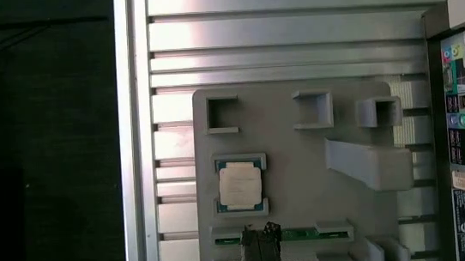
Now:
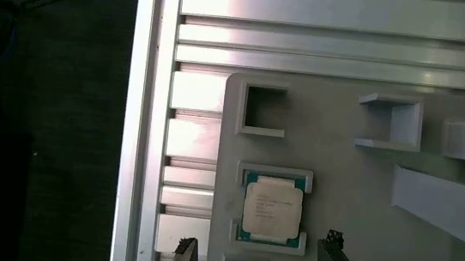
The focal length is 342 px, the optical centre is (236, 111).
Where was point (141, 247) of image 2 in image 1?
[148, 232]
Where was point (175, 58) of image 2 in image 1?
[151, 85]
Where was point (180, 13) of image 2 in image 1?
[149, 51]
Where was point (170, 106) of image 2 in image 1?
[152, 122]
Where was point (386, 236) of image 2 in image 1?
[326, 191]
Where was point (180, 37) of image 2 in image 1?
[152, 69]
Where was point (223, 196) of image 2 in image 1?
[203, 182]
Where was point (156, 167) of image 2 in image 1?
[149, 170]
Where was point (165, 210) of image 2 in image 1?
[161, 201]
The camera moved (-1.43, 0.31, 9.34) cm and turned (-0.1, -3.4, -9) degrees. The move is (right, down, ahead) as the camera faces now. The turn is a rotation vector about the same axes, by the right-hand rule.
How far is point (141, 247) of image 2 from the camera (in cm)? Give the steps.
Same point in image 1: (148, 232)
Lens distortion: small
Without the rotation = (148, 232) rotated by (0.1, 3.4, 9) degrees = (152, 216)
Parallax in y = 216 - 247 = -31 px
Pixels from centre = 216 - 111 = 105 px
Depth = (focal length * move down - pixels from centre * move ahead) / parallax = (342 * 0.31 - 105 * 9.34) / (-31) = (106.02 - 980.7) / (-31) = -874.68 / (-31) = 28.2 cm
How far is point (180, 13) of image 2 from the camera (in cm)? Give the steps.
Same point in image 1: (149, 51)
Lens distortion: small
Without the rotation = (149, 51) rotated by (0.1, 3.4, 9) degrees = (181, 40)
Parallax in y = 40 - 13 = 27 px
Pixels from centre = 40 - 111 = -71 px
Depth = (focal length * move down - pixels from centre * move ahead) / parallax = (342 * 0.31 - (-71) * 9.34) / 27 = (106.02 - (-663.14)) / 27 = 769.16 / 27 = 28.5 cm
